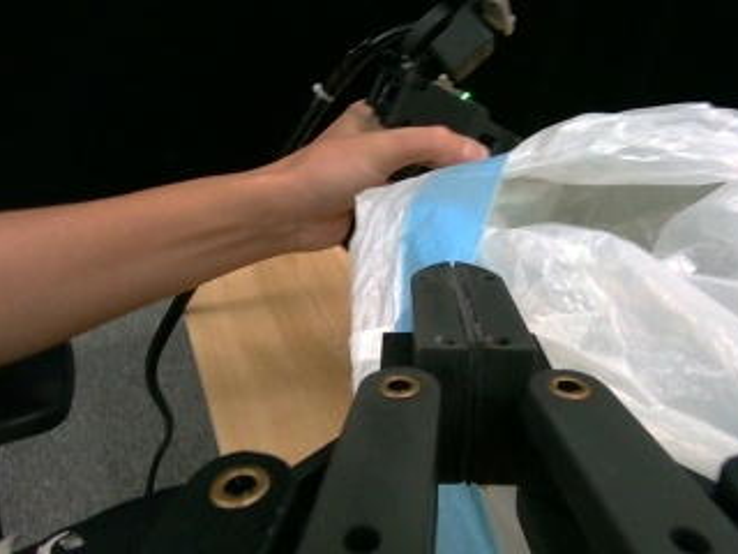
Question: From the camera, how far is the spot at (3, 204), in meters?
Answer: 1.072 m

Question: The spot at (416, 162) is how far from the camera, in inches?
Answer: 10.4 in

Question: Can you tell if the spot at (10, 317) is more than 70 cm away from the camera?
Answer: no

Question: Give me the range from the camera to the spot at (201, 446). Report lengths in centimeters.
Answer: 111.6 cm

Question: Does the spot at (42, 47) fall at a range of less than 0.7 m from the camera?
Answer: no

